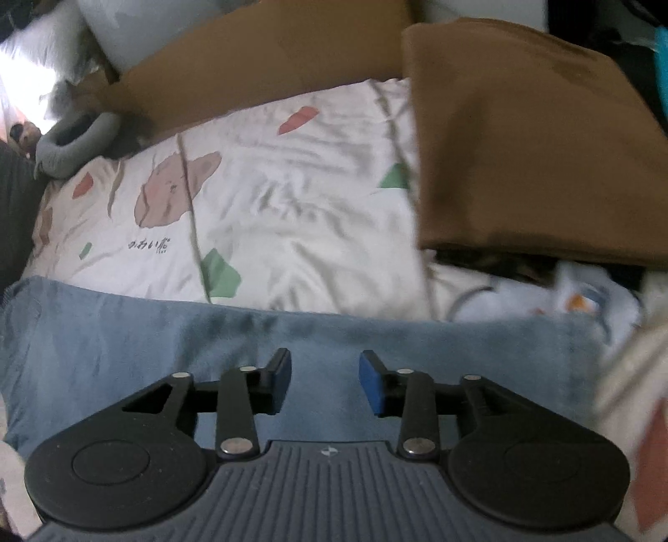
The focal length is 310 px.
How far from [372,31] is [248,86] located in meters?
0.278

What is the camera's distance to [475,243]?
195 millimetres

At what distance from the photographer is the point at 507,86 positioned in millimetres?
183

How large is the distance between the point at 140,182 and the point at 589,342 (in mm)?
674

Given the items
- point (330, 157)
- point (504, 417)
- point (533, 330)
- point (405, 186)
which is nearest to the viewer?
point (504, 417)

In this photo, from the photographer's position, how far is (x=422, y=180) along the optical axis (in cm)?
20.5

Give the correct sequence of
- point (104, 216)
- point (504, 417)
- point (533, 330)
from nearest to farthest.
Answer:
point (504, 417) < point (533, 330) < point (104, 216)

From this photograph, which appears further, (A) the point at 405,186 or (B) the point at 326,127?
(B) the point at 326,127

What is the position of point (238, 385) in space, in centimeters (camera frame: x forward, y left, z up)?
(8.2, 2.8, -2.9)

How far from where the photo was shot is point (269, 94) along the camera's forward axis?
1.694ft

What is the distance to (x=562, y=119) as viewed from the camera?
0.168 m

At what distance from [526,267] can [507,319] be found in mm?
43

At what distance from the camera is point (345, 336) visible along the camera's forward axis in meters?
0.215

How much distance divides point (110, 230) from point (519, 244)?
567mm

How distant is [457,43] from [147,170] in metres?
0.569

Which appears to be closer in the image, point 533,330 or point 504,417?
point 504,417

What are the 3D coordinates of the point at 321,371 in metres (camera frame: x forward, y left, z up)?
(0.208, 0.010, -0.059)

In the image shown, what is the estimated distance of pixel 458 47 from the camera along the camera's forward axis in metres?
0.202

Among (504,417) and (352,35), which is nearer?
(504,417)

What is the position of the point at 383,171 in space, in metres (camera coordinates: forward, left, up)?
(0.297, -0.048, 0.114)

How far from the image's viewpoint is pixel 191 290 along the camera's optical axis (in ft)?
0.936

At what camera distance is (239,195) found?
1.149ft

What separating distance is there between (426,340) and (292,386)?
3.78 inches
